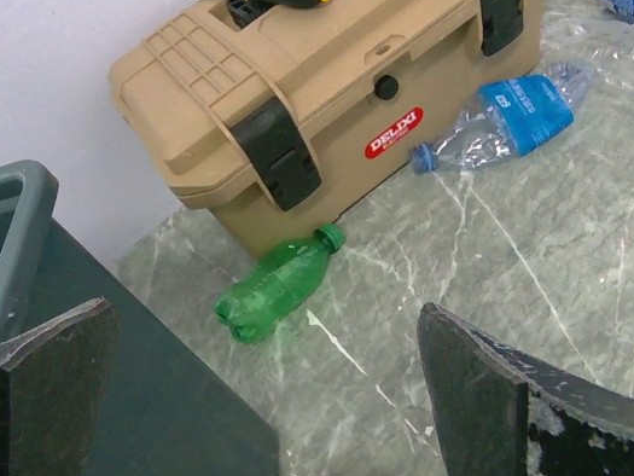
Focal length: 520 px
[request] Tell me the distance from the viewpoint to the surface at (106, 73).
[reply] 58.0 centimeters
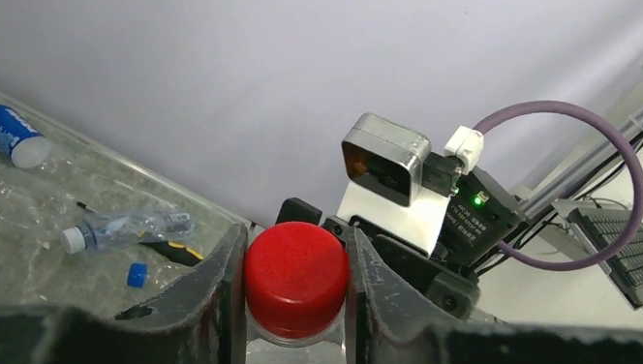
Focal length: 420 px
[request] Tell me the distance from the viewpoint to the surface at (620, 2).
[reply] 53.2 centimeters
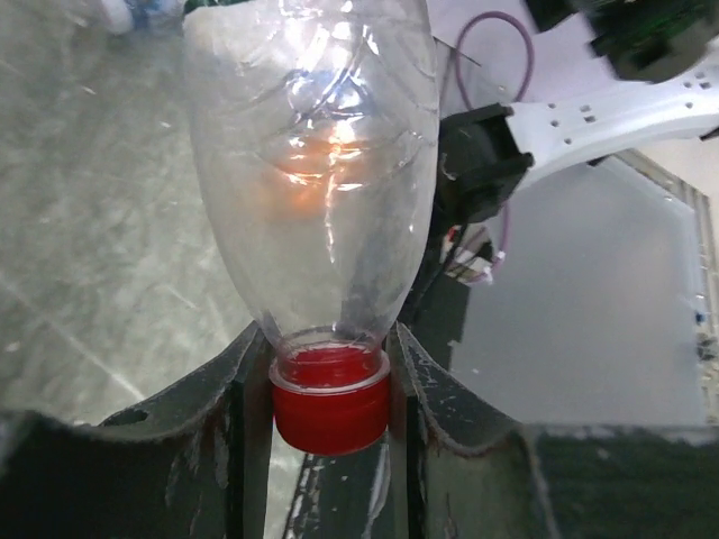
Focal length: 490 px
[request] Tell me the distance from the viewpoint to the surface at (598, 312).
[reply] 60.3 centimeters
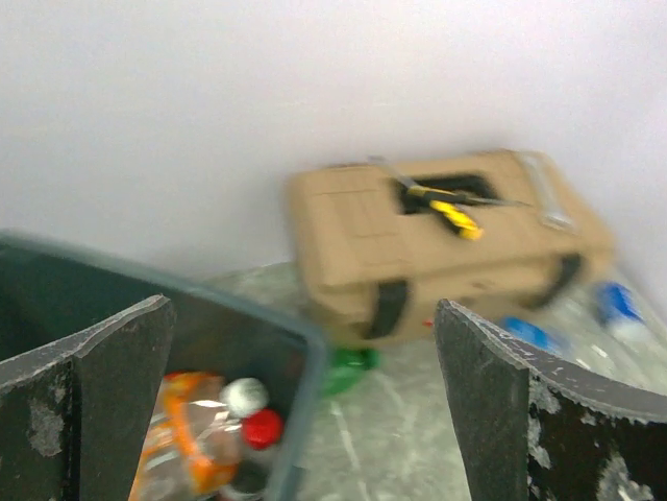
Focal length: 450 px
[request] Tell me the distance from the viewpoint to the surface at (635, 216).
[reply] 87.4 centimeters
